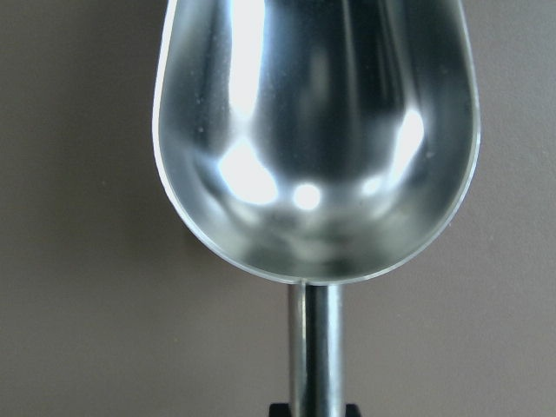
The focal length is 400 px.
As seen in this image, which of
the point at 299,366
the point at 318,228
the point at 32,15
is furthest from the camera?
the point at 32,15

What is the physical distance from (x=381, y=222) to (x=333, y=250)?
0.019m

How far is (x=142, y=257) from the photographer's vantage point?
7.28 inches

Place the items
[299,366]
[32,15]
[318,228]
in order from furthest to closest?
[32,15] > [318,228] > [299,366]

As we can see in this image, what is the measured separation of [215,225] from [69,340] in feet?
0.400

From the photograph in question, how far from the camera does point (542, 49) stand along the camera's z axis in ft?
0.539

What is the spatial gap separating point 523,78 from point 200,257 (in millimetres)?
159

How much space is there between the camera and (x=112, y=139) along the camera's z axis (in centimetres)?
17.6

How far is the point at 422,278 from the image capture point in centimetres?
18.2

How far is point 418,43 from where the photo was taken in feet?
0.437

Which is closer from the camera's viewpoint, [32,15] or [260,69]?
[260,69]

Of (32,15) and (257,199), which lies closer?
(257,199)

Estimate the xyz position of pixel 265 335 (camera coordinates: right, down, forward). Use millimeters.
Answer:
(-6, 61, 189)

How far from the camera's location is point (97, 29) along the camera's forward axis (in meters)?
0.168

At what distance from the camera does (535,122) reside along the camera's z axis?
0.169m

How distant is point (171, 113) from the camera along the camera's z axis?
12.1cm

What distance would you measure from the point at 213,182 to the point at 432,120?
0.246 ft

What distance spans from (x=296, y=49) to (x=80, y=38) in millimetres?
98

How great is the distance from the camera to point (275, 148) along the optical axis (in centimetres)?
13.4

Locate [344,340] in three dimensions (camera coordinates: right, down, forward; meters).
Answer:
(0.031, 0.063, 0.189)

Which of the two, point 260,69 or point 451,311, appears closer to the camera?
point 260,69

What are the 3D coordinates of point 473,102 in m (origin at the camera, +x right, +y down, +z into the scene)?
(0.066, -0.036, 0.136)
